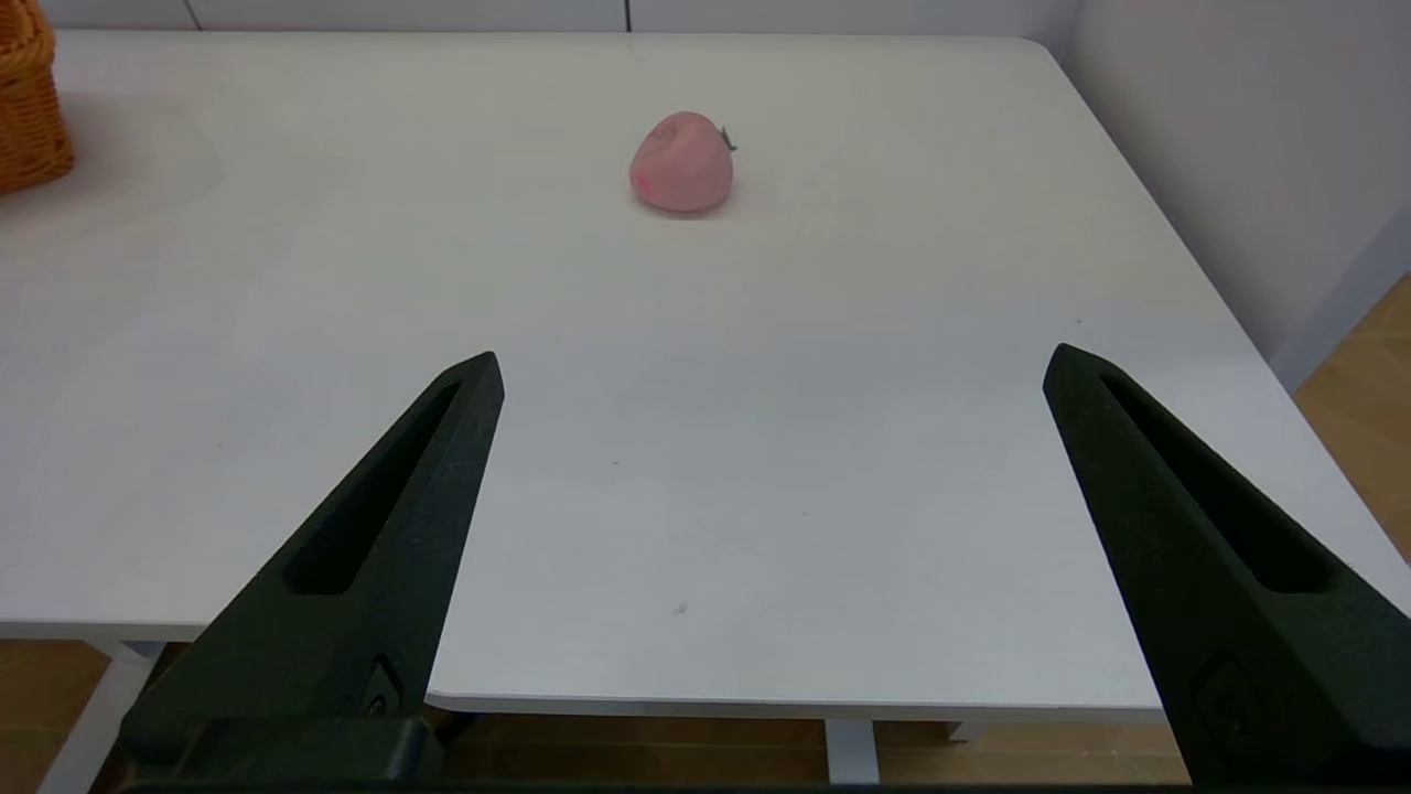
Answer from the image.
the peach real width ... 0.058 metres
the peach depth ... 0.396 metres
